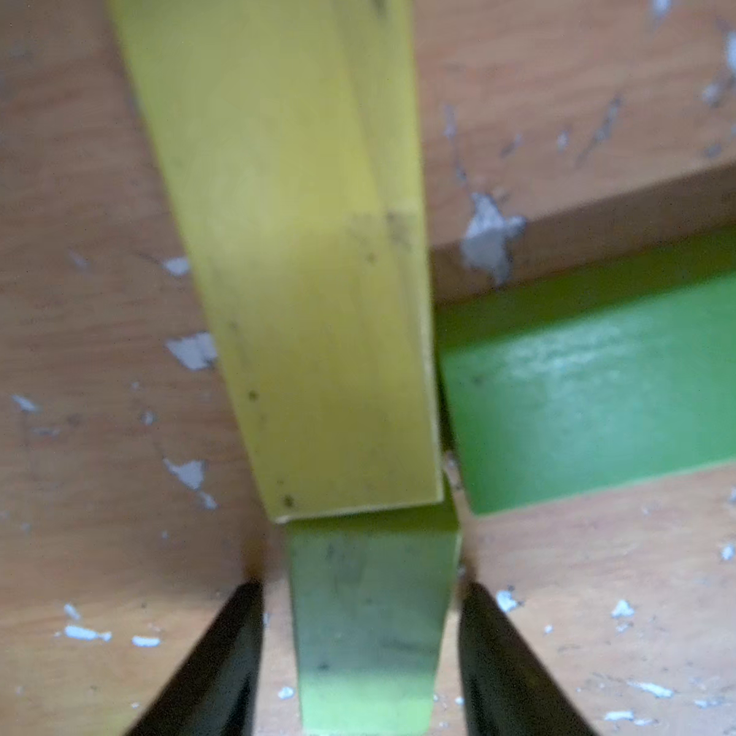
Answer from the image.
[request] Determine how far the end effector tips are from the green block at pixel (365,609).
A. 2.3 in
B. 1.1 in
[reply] B
